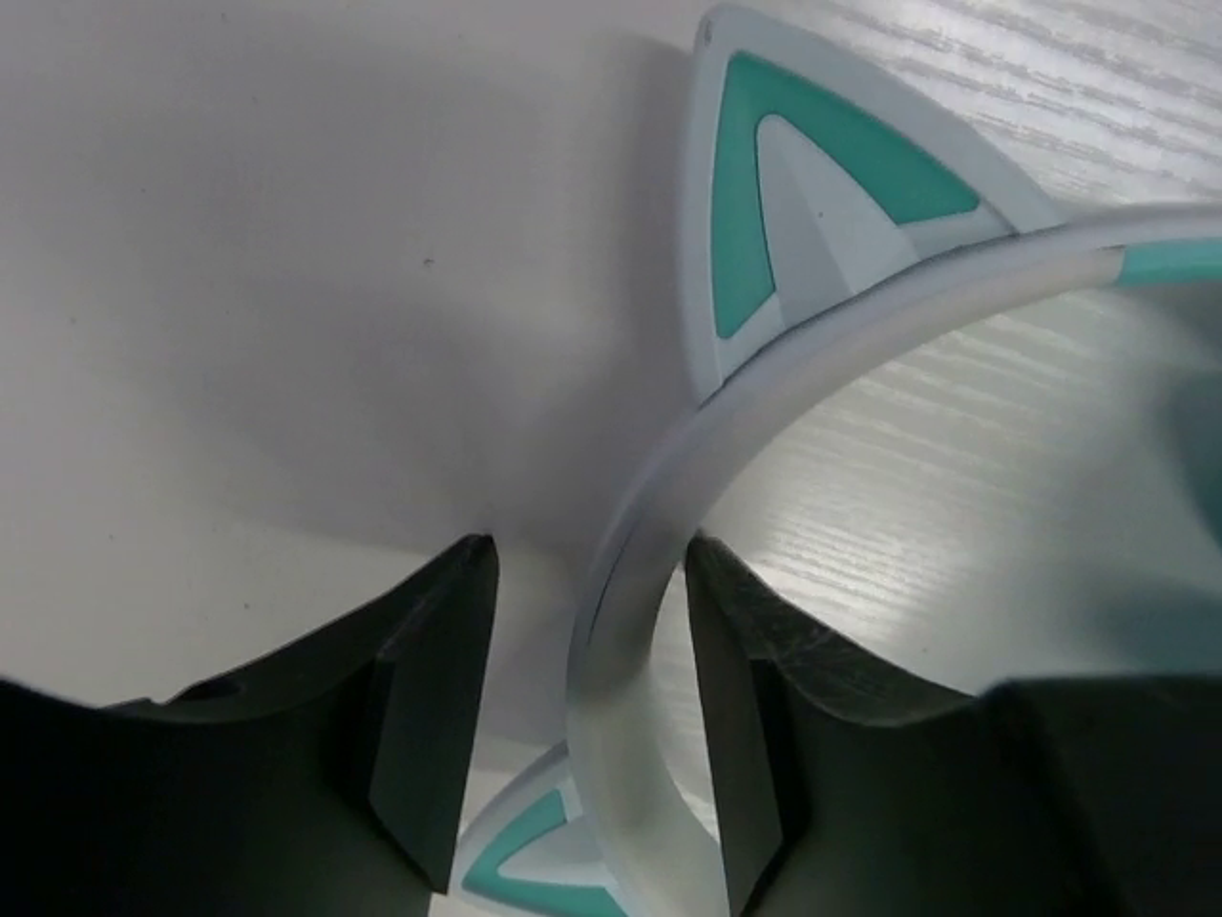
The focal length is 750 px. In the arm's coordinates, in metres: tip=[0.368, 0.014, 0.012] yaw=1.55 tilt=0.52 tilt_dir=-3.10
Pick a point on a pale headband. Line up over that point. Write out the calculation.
Pale headband: at (659, 480)
Where the gripper would land: (587, 550)
Offset right in the picture: about 0.013 m
Offset up in the picture: about 0.026 m
Picture right, in the arm's axes = (cos(yaw), sin(yaw)) = (cos(1.55), sin(1.55)) = (0.021, 1.000)
Picture up, in the arm's axes = (-sin(yaw), cos(yaw)) = (-1.000, 0.021)
Move = offset right * picture right + offset up * picture up = 0.013 * (0.021, 1.000) + 0.026 * (-1.000, 0.021) = (-0.026, 0.014) m
Goal = tip + move = (0.368, 0.014) + (-0.026, 0.014) = (0.342, 0.028) m
Distance to move = sqrt((-0.026)^2 + 0.014^2) = 0.030 m
Lined up before the move (within 0.02 m)? 0.030 >= 0.02, so no
